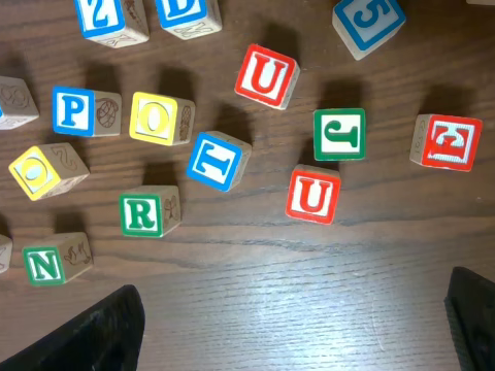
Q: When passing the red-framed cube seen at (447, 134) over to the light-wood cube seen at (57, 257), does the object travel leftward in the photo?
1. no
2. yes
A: 2
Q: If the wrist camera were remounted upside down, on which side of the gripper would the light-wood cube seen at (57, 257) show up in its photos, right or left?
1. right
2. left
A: 1
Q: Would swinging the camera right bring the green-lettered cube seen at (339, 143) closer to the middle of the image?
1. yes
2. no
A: 1
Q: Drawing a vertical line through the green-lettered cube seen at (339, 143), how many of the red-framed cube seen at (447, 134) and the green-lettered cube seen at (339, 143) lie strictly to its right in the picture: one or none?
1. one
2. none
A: 1
